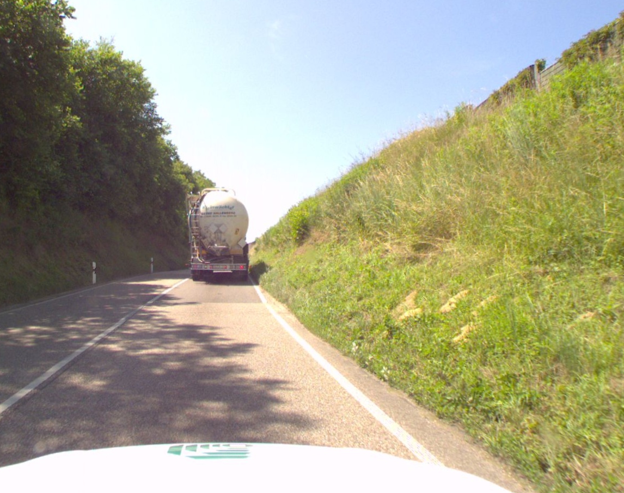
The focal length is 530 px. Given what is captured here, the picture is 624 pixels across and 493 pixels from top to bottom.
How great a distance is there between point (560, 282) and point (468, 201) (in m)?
3.24

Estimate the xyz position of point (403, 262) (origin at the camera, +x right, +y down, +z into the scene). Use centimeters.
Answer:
(155, 28, 1016)

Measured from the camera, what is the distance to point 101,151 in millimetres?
26302

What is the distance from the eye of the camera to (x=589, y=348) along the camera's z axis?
491 cm

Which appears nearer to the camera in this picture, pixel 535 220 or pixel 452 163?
pixel 535 220

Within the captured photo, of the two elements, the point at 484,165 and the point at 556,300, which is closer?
the point at 556,300

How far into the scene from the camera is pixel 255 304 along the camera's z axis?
43.7 ft

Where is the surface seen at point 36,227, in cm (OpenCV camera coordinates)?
(-1151, -76, 2023)

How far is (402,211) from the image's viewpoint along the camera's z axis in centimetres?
1081

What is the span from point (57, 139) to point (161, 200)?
1091 inches

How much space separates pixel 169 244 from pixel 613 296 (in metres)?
49.1

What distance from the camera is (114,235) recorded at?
3241 centimetres

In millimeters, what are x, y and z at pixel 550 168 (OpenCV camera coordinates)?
(3274, -1116, 8444)

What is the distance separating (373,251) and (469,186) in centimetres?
223

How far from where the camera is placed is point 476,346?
6.03 m

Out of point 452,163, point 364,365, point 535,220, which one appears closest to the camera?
point 364,365

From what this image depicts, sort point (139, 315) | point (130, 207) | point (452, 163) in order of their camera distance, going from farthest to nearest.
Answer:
point (130, 207), point (452, 163), point (139, 315)

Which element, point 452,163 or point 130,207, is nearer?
point 452,163

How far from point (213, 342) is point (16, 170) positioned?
17.3m

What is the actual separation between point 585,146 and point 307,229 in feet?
39.2

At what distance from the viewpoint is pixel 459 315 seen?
7020 millimetres

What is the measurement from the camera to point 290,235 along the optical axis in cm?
2277

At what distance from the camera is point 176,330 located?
8967mm
